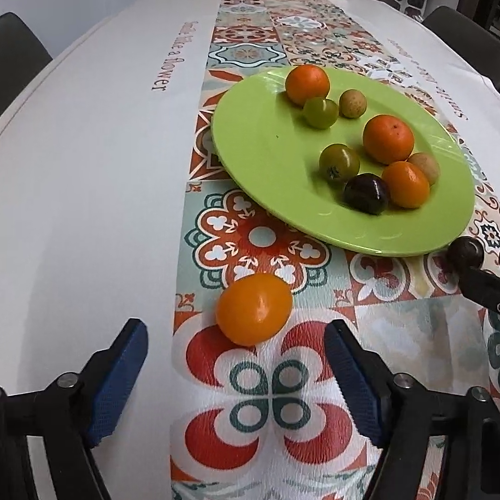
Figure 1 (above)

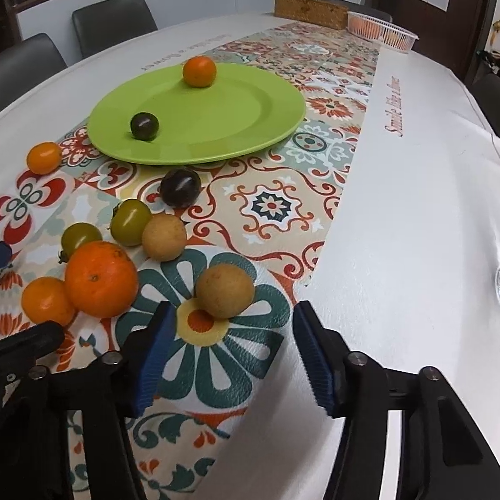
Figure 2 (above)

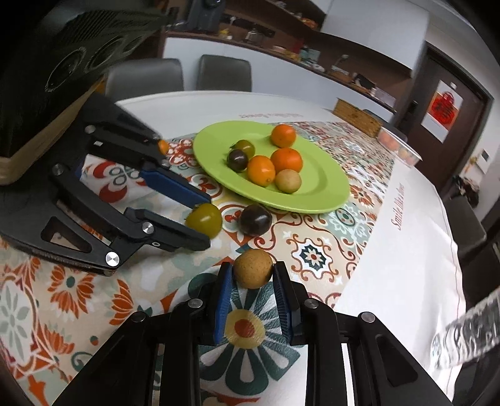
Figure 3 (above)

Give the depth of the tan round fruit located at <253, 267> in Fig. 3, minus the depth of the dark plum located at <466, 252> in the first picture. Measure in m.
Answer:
-0.029
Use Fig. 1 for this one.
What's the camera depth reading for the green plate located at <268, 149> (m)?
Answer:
0.201
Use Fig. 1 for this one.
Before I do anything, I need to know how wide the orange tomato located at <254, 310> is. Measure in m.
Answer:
0.038
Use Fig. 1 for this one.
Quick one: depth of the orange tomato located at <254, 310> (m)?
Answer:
0.127
